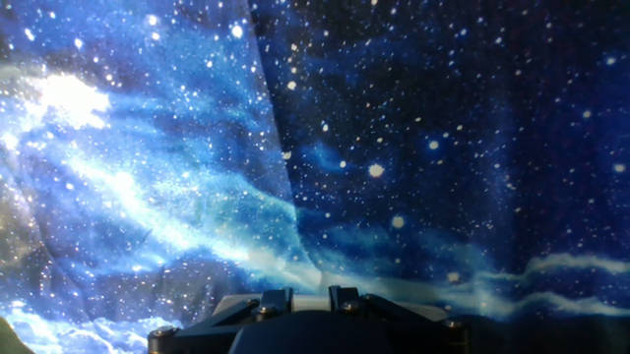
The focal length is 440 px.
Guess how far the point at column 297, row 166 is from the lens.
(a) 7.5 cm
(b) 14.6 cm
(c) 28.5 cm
(c)
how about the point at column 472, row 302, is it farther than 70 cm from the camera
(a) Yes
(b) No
(b)
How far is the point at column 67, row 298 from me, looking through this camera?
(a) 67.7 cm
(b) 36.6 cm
(b)
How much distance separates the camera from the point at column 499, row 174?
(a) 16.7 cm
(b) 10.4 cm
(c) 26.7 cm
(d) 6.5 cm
(c)
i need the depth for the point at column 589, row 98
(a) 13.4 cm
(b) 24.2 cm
(b)
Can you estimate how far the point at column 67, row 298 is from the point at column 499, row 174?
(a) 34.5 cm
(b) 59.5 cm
(a)
